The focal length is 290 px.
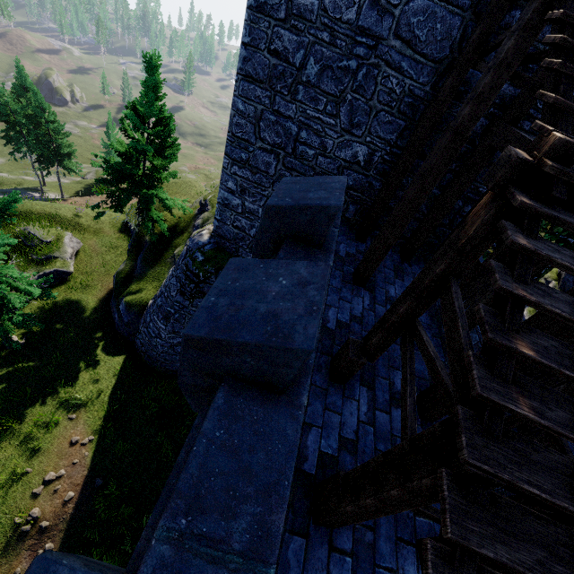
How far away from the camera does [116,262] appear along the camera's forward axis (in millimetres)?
19547

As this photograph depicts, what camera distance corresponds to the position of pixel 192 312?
11.8 m

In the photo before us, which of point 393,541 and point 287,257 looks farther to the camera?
point 287,257

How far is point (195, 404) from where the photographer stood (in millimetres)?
3889

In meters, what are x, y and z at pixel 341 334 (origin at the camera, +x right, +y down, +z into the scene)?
(1.06, 0.92, 5.59)

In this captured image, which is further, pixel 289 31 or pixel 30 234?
pixel 30 234

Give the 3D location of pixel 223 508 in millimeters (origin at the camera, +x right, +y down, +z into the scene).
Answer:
(-528, 1846, 2396)

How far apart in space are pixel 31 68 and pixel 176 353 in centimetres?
11189

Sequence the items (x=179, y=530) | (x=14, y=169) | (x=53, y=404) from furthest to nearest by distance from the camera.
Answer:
(x=14, y=169) > (x=53, y=404) > (x=179, y=530)

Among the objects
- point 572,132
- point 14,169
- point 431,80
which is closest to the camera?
point 572,132

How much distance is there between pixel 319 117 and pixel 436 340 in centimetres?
602

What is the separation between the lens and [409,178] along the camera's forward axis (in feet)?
24.3

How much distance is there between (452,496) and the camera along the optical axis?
1.64 m

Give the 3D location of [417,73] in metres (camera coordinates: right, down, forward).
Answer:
(2.79, -4.55, 6.13)

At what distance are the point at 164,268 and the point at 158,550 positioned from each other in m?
15.9

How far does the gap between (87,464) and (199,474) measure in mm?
11824

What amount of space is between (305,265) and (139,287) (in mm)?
14915

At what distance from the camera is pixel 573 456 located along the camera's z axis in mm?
3285

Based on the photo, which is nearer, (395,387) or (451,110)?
(395,387)

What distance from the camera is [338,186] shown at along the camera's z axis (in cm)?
536

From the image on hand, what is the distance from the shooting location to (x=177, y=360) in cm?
1388

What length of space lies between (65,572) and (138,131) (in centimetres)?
1612

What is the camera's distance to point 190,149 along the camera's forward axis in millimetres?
77375
